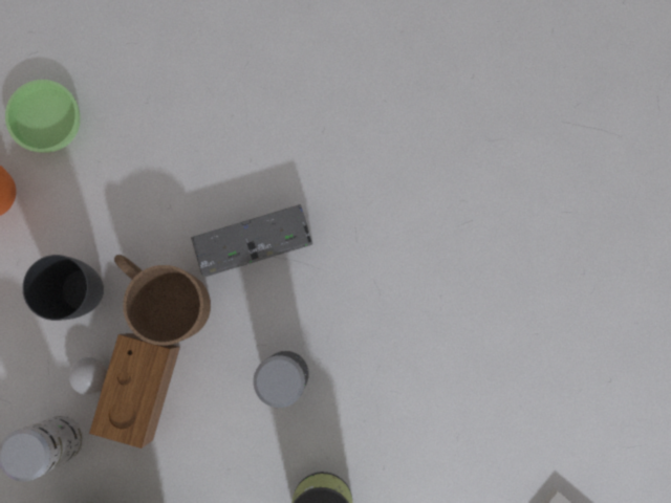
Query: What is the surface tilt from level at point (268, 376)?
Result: 0°.
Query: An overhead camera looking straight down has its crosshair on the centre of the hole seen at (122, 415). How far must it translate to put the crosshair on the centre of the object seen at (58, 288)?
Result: 15cm.
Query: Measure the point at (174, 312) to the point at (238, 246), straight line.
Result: 11cm.
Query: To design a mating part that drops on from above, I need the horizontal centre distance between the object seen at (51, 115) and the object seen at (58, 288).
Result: 21cm.
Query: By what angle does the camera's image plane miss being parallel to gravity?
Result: 86°.
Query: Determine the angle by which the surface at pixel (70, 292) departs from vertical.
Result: 90°.
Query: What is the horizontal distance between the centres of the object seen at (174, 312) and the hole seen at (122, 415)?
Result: 13cm.
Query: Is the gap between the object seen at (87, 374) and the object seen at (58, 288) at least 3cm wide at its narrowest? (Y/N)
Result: Y.
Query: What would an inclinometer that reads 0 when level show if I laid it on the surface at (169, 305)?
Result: 0°.
